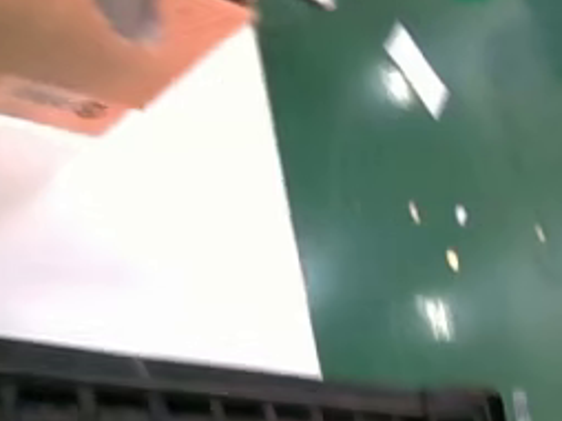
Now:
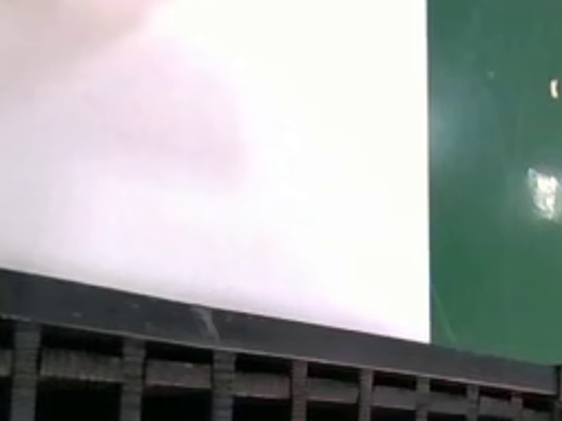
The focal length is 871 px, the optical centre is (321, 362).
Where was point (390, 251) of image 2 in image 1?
[281, 339]
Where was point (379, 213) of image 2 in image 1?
[267, 310]
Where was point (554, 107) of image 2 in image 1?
[417, 229]
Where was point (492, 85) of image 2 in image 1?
[361, 218]
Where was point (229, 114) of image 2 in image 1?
[130, 244]
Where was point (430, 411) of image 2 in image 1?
out of view
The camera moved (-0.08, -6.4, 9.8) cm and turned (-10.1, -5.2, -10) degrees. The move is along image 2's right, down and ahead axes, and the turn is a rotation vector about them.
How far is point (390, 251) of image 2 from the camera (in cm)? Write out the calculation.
Same point in image 1: (281, 339)
Lens distortion: small
Without the rotation = (281, 339) rotated by (10.1, 5.2, 10) degrees = (378, 184)
Parallax in y = 184 − 251 = -67 px
Pixels from centre = 184 − 362 = -178 px
Depth = (focal length × move down − pixels from centre × move ahead) ÷ parallax = (871 × (-6.4) − (-178) × 9.8) ÷ (-67) = (-5574.4 − (-1744.4)) ÷ (-67) = -3830 ÷ (-67) = 57.2 cm
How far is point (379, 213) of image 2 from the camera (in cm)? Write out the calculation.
Same point in image 1: (267, 310)
Lens distortion: small
Without the rotation = (267, 310) rotated by (10.1, 5.2, 10) degrees = (369, 152)
Parallax in y = 152 − 213 = -61 px
Pixels from centre = 152 − 362 = -210 px
Depth = (focal length × move down − pixels from centre × move ahead) ÷ parallax = (871 × (-6.4) − (-210) × 9.8) ÷ (-61) = (-5574.4 − (-2058)) ÷ (-61) = -3516.4 ÷ (-61) = 57.6 cm
